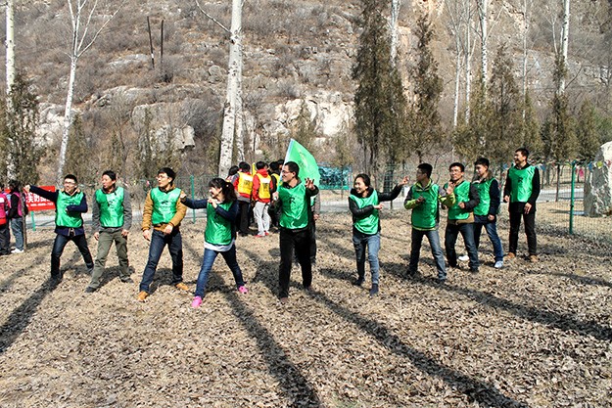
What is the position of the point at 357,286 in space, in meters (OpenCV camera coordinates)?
(0.78, 1.23, 6.68)

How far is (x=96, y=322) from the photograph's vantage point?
5562mm

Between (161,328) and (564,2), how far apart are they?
24554 millimetres

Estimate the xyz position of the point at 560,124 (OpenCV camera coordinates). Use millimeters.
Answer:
(11934, -3718, 20875)

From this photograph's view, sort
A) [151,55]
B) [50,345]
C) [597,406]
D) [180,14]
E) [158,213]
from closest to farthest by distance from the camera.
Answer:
[597,406], [50,345], [158,213], [151,55], [180,14]

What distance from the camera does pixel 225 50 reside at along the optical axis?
42781 millimetres

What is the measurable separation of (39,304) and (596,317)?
729 cm

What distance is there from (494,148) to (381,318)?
12.7 metres

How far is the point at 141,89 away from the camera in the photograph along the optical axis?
34.4 m

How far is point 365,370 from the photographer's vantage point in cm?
407

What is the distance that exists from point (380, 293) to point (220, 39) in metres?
43.3

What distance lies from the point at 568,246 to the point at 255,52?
39.4 metres

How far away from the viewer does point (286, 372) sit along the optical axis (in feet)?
13.4

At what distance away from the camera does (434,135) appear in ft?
50.4

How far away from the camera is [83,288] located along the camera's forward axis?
277 inches

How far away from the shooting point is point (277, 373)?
4066mm

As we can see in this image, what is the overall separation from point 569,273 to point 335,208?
11.2m

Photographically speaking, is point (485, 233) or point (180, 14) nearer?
point (485, 233)

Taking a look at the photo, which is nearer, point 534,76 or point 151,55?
point 151,55

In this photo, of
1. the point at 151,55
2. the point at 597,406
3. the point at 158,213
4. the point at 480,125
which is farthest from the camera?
the point at 151,55

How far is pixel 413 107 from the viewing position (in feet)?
50.1

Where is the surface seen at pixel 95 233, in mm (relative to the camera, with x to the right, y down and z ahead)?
(-3138, 438, 6637)

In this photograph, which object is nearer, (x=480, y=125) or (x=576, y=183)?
(x=480, y=125)
